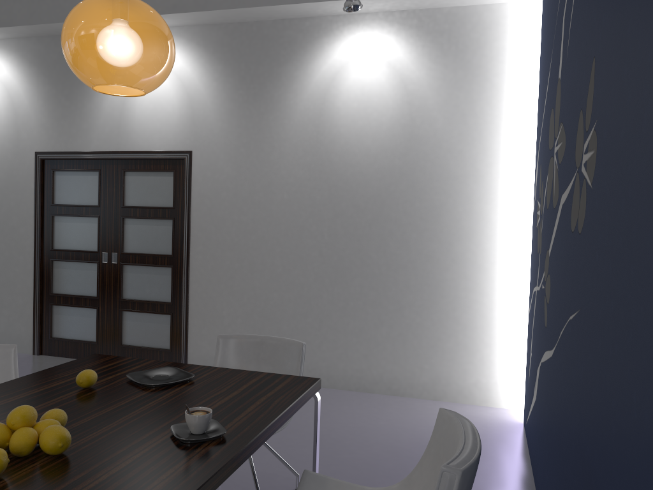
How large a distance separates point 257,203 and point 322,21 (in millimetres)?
1658

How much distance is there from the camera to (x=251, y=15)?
16.0 feet

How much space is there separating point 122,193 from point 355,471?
354 centimetres

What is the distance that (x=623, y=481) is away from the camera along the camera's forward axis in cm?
126

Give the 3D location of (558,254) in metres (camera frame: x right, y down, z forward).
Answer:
(1.05, 0.04, 2.55)

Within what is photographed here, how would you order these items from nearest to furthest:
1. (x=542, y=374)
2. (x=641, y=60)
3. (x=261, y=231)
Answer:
(x=641, y=60) < (x=542, y=374) < (x=261, y=231)

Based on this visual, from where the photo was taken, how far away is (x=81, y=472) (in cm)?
144

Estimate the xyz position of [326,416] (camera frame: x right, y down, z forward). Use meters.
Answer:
(0.00, 1.27, 4.21)

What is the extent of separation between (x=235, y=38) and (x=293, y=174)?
1.34 m

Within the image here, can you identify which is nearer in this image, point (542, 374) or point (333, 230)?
point (542, 374)

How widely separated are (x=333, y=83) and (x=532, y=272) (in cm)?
226

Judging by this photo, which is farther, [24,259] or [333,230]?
[24,259]

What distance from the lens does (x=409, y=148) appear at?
4.66 m

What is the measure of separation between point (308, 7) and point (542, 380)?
340 cm

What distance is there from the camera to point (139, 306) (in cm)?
544

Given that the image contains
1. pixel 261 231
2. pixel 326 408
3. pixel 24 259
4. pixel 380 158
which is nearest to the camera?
pixel 326 408

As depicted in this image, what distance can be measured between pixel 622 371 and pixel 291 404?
1.11m

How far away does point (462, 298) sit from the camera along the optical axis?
4.58 m

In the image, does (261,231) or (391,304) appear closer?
(391,304)

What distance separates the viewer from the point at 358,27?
4.75 meters

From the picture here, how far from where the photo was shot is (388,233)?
473 centimetres

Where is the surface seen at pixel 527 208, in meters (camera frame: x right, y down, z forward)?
(1.57, -0.28, 4.43)

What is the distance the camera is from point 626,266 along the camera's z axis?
1.31 meters
